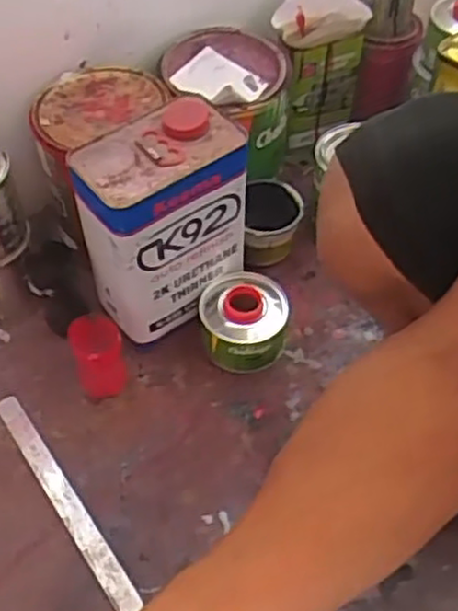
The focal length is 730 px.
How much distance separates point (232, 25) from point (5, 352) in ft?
1.721

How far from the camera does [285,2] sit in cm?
96.2

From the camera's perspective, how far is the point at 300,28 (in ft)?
3.236

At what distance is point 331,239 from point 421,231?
0.053 m

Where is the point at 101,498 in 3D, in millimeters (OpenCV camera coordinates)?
(-138, 207, 773)

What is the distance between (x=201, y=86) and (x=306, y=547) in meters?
0.665

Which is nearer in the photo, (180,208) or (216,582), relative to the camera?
(216,582)

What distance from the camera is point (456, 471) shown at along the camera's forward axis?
377 millimetres

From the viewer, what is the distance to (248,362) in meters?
0.844

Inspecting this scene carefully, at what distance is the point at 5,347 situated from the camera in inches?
34.70

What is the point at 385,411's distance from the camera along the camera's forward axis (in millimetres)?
374

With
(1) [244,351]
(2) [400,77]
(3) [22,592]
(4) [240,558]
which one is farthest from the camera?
(2) [400,77]

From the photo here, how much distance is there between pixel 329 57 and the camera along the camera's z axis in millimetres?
978

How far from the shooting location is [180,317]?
85.8 cm

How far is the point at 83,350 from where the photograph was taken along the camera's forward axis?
773 mm

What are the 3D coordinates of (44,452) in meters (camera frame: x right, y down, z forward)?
(-0.204, 0.162, 0.790)

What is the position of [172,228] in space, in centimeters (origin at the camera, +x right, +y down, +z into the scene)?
(-5.9, -7.9, 74.5)

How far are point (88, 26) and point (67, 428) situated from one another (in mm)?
479

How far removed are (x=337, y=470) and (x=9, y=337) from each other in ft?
2.006

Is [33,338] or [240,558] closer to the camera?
[240,558]

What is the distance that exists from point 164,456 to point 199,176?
0.309 metres

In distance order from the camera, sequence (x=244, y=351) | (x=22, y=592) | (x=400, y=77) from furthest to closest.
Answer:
(x=400, y=77), (x=244, y=351), (x=22, y=592)
